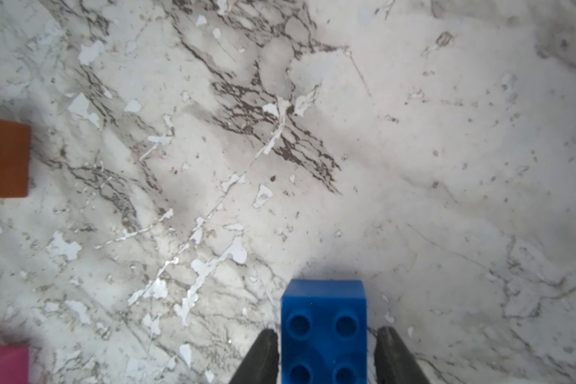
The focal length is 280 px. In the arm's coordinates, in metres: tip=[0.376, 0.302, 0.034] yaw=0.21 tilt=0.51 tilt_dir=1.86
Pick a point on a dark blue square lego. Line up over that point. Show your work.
Dark blue square lego: pixel (324, 306)
Going straight down, the gripper lands at: (321, 348)
Gap right in the image ≈ 0.001 m
Gap up in the image ≈ 0.013 m
Image right, in the arm's axes = (cos(yaw), sin(yaw)) = (cos(0.21), sin(0.21)) = (0.978, 0.208)
Image up, in the arm's axes = (-sin(yaw), cos(yaw)) = (-0.208, 0.978)
Move = gap right × image right + gap up × image up = 0.001 × (0.978, 0.208) + 0.013 × (-0.208, 0.978) = (-0.002, 0.013) m
Target = tip + move = (0.376, 0.302) + (-0.002, 0.013) = (0.374, 0.315) m
Length of the move = √((-0.002)² + 0.013²) = 0.013 m
Already lined up (within 0.02 m)? 0.013 < 0.02, so yes
